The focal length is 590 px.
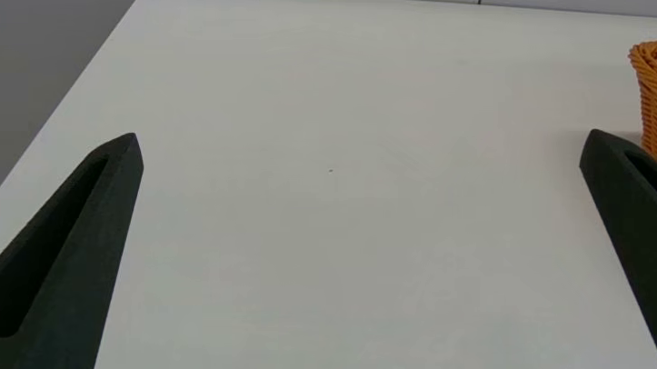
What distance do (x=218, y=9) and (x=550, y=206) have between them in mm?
412

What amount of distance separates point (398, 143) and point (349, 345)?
203 millimetres

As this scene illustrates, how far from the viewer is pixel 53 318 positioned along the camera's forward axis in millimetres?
76

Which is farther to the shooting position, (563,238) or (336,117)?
(336,117)

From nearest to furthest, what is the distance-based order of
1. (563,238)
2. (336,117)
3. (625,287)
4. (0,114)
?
(625,287) → (563,238) → (336,117) → (0,114)

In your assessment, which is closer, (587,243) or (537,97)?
(587,243)

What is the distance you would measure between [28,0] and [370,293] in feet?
1.932

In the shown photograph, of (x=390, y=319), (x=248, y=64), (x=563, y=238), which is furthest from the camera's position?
(x=248, y=64)

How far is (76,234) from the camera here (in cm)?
8.8

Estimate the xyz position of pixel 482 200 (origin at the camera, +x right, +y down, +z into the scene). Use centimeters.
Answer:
(11.5, 1.2, 44.1)

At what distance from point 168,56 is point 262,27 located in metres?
0.113

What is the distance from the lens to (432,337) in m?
0.344

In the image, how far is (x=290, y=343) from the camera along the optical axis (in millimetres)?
332

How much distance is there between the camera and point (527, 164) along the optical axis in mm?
478

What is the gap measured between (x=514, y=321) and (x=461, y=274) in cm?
4.5

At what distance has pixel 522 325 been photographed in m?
0.355

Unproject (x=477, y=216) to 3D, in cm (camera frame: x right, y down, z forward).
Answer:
(10.8, 2.3, 42.6)

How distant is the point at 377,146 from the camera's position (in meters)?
0.480

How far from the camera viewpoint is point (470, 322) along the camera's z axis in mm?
354

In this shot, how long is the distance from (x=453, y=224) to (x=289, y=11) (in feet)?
1.155

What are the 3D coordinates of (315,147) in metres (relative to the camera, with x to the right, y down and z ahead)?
(-0.010, -0.030, 0.470)

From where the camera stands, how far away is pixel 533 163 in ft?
1.579
